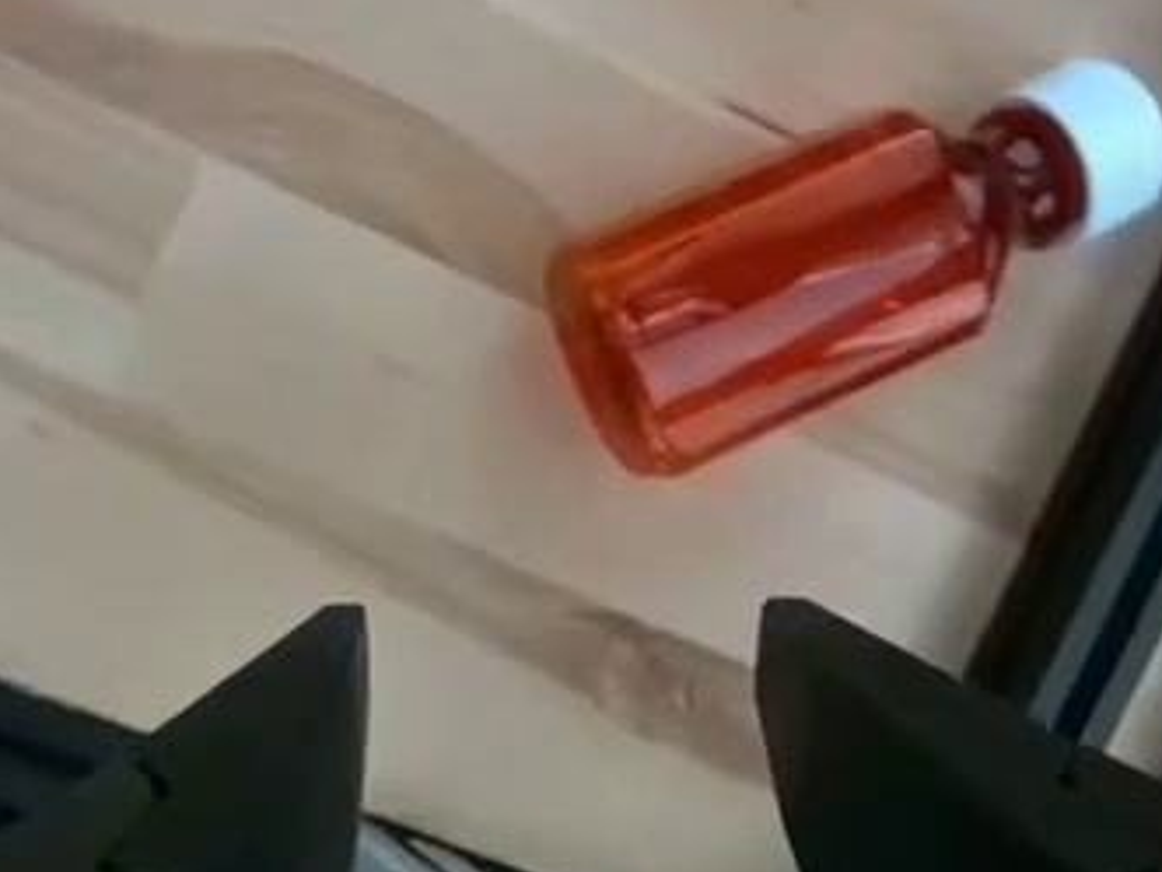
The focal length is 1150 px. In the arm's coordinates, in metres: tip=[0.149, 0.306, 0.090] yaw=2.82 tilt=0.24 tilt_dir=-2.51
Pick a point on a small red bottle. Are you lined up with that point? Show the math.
Small red bottle: at (792, 292)
Where the gripper would land: (462, 482)
Gap right in the image ≈ 0.052 m
Gap up in the image ≈ 0.035 m
Image right, in the arm's axes = (cos(yaw), sin(yaw)) = (cos(2.82), sin(2.82)) = (-0.949, 0.316)
Image up, in the arm's axes = (-sin(yaw), cos(yaw)) = (-0.316, -0.949)
Move = gap right · image right + gap up · image up = 0.052 · (-0.949, 0.316) + 0.035 · (-0.316, -0.949) = (-0.060, -0.017) m
Goal = tip + move = (0.149, 0.306) + (-0.060, -0.017) = (0.089, 0.289) m
Length of the move = √((-0.060)² + (-0.017)²) = 0.062 m
Lined up (within 0.02 m)? 0.062 ≥ 0.02, so no
